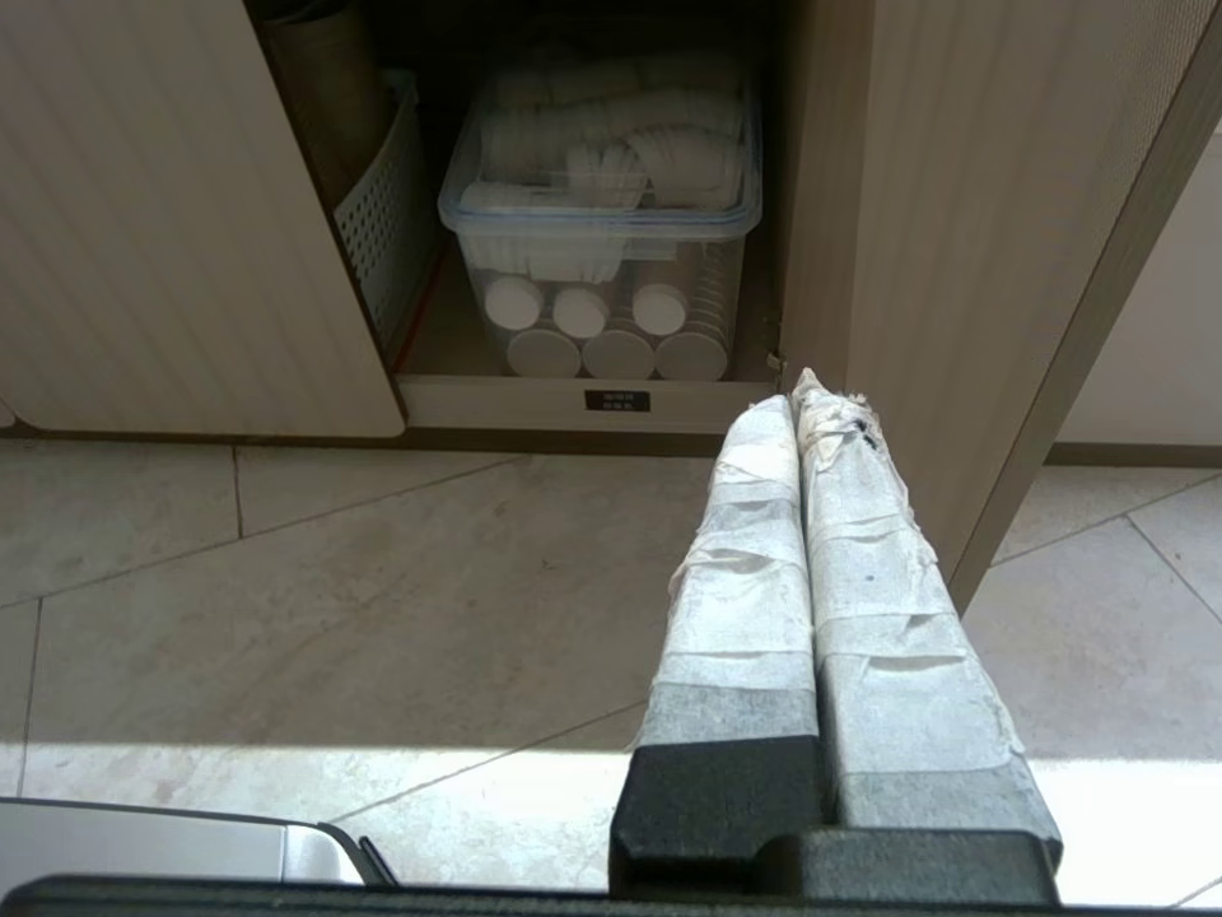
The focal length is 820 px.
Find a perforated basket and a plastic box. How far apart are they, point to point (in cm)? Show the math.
Perforated basket: at (388, 212), depth ≈ 90.2 cm
Plastic box: at (598, 201), depth ≈ 83.2 cm
Gap across the image ≈ 24.5 cm
Depth gap = 90.2 - 83.2 = 7.0 cm
Total distance = √(gap across the image² + depth gap²) = √(24.5² + 7.0²) = 25.5 cm
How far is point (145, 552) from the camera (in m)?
0.87
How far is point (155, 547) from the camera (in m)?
0.87
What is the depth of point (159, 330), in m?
0.79
